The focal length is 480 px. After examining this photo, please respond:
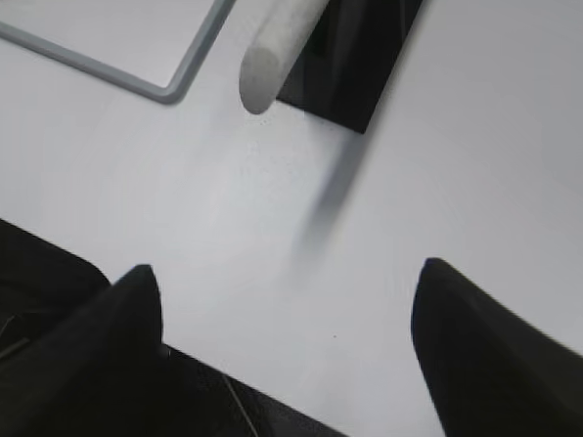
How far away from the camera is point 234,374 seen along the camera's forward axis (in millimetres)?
308

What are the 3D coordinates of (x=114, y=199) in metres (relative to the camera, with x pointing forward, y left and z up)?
(0.337, 0.123, 0.013)

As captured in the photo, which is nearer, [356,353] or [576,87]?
[356,353]

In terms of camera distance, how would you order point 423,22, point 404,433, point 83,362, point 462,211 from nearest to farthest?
point 83,362, point 404,433, point 462,211, point 423,22

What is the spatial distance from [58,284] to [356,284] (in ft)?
0.650

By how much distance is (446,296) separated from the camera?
0.328ft

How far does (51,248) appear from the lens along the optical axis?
0.328 meters

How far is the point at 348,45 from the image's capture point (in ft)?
0.960

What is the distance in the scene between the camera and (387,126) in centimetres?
34.3

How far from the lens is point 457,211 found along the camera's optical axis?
1.074ft

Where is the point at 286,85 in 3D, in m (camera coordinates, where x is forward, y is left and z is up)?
(0.349, 0.004, 0.098)

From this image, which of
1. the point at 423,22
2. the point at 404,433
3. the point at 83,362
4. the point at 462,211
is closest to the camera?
the point at 83,362

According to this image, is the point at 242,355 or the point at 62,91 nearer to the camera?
the point at 242,355

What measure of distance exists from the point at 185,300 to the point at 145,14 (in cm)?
21.8

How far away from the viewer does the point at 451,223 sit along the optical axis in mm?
326

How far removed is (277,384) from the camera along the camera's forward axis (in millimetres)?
305

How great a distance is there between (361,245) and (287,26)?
0.170 m

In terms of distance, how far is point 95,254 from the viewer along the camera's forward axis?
32.8 cm

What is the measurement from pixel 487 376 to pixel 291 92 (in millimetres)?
290

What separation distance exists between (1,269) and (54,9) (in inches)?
7.85

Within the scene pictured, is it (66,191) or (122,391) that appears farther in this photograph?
(66,191)

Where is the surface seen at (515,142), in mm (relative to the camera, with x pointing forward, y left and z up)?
(337, -158, 54)

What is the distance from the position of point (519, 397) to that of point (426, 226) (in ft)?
0.856
